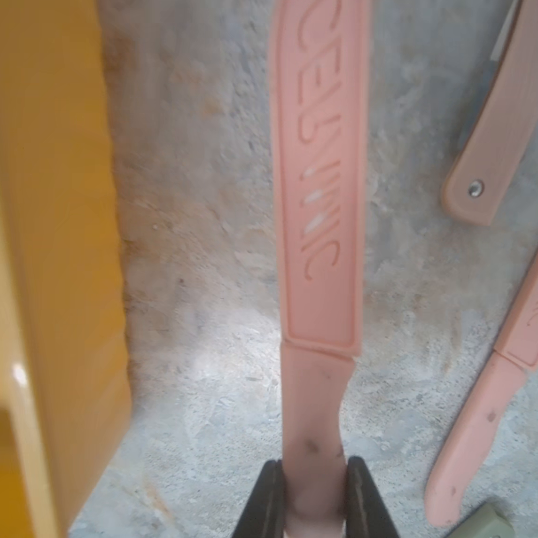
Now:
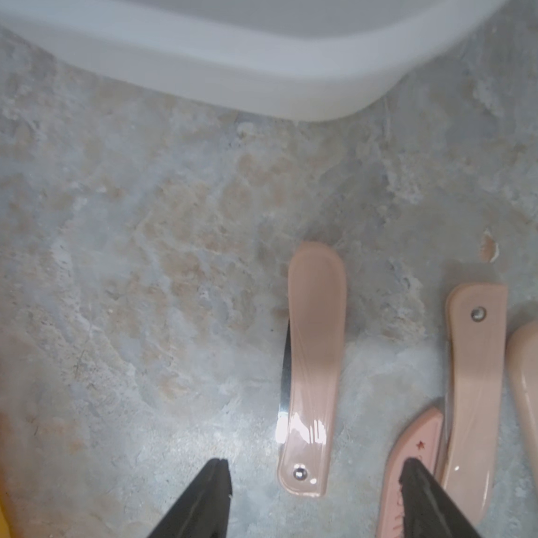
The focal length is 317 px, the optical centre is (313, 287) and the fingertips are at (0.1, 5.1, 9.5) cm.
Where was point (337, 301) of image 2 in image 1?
out of view
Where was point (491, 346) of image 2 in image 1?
out of view
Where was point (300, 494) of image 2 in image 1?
[465, 218]
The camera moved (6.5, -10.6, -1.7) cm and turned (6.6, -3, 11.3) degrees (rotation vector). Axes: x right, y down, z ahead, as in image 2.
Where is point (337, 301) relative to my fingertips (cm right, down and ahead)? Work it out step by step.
Match in image 1: out of view, so can't triangulate
Depth ~ 12.4 cm
Right of the camera = (x - centre x) * depth / focal length = (337 - 313) * 12.4 / 317 = 0.9 cm
Down from the camera = (y - centre y) * depth / focal length = (301 - 287) * 12.4 / 317 = 0.5 cm
From the fingertips = (right, down, depth) - fingertips = (0.9, 0.5, 12.4) - (0.1, 5.1, 9.5) = (0.8, -4.6, 2.9) cm
Between the fingers? no
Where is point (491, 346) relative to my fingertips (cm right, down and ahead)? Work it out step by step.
Match in image 1: out of view, so can't triangulate
Depth ~ 12.5 cm
Right of the camera ~ 7.1 cm
Down from the camera ~ 2.2 cm
From the fingertips = (right, down, depth) - fingertips = (7.1, 2.2, 12.5) - (0.1, 5.1, 9.5) = (7.0, -2.9, 3.0) cm
Between the fingers? no
